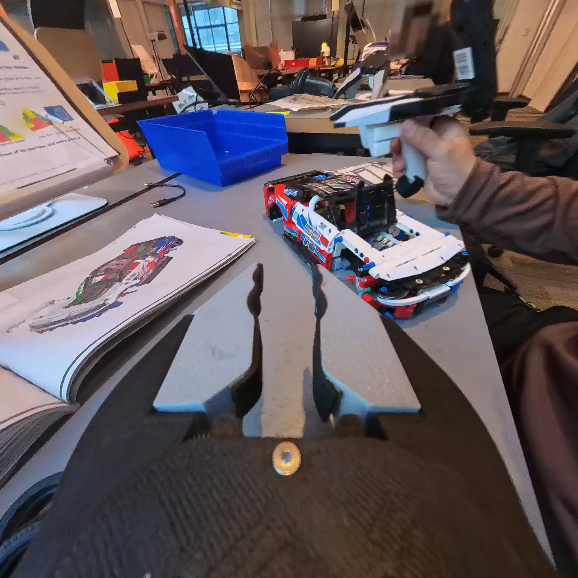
Tell me how far into the scene the black tyre seen at <18, 506> sits, measured from the camera.

129 mm

How far back from the lens is the grey table seen at <219, 206>?

437 mm

From where this photo was taken, how far away is the open instruction booklet seen at <109, 281>?

277 mm

I want to know how far pixel <66, 222> is from the camera.

419 mm

Need depth of pixel <494, 128> from the camera.

697 mm

Distance from the black tyre seen at <18, 506> to the grey table seen at <219, 206>?

406 mm

